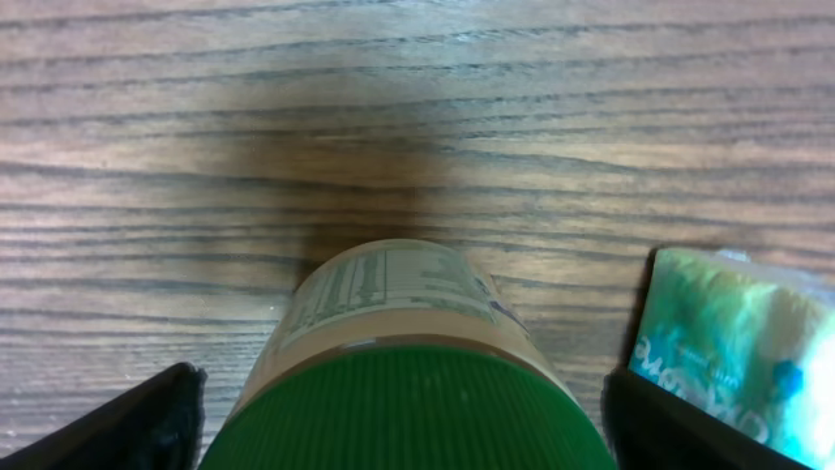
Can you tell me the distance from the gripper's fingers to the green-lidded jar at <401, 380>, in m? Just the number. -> 0.045
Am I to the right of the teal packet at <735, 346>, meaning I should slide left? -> no
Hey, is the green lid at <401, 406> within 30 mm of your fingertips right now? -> no
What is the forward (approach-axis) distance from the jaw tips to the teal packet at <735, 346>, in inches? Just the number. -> 0.2
